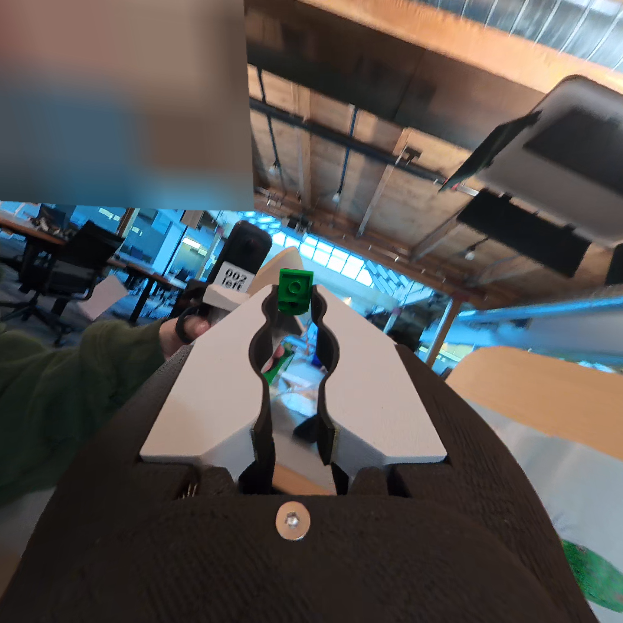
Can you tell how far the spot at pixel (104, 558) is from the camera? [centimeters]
roughly 4.4 centimeters
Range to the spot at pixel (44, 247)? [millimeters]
roughly 2126 millimeters
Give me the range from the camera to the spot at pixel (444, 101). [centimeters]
roughly 190.6 centimeters
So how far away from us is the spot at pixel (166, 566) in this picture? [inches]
roughly 1.7 inches
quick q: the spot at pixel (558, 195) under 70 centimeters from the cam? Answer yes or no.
yes
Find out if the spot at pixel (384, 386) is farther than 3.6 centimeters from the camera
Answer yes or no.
yes
